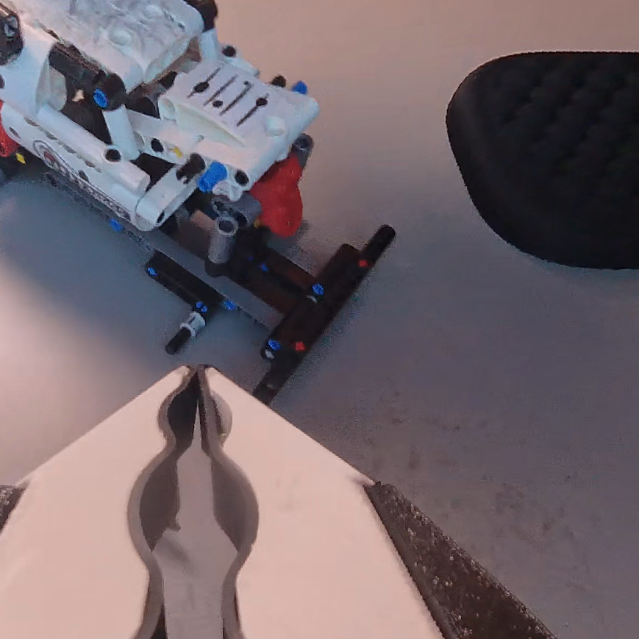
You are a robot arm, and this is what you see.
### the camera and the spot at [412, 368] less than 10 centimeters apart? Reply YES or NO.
NO

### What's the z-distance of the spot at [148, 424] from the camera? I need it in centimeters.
Approximately 10.6 centimeters

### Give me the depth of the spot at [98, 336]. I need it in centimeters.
Approximately 22.4 centimeters

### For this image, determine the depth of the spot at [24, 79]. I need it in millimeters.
Approximately 189 millimeters

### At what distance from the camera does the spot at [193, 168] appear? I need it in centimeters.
Approximately 19.1 centimeters

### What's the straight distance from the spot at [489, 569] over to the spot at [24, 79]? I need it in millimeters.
Approximately 223 millimeters

